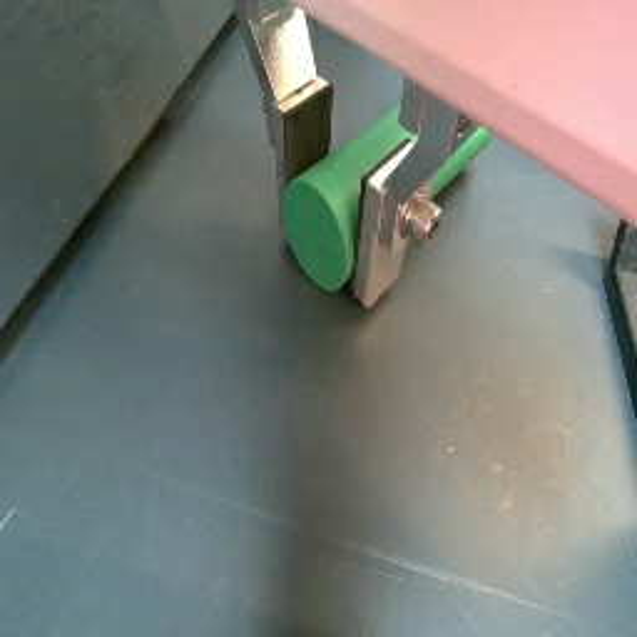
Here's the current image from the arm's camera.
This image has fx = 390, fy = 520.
[request] Find which of the spot at pixel (215, 260) and the spot at pixel (613, 590) lies farther from the camera.
(A) the spot at pixel (215, 260)
(B) the spot at pixel (613, 590)
[reply] (A)
[request] what depth is the spot at pixel (227, 613) at
(A) 1 in
(B) 2 in
(C) 4 in
[reply] (C)
[request] How far does the spot at pixel (362, 352) lie from the point of view of this shot?
(A) 11 in
(B) 5 in
[reply] (B)
[request] Depth estimate for the spot at pixel (46, 118), please.
(A) 3 in
(B) 6 in
[reply] (B)
[request] Give me the range from the camera to the spot at pixel (431, 170).
(A) 4 in
(B) 2 in
[reply] (A)
[request] How far is the spot at pixel (21, 481) from me, looking through this camera?
(A) 4 in
(B) 2 in
(C) 3 in
[reply] (A)
[request] Calculate the distance from the spot at pixel (362, 352) to the spot at pixel (21, 481).
(A) 4 in
(B) 9 in
[reply] (A)
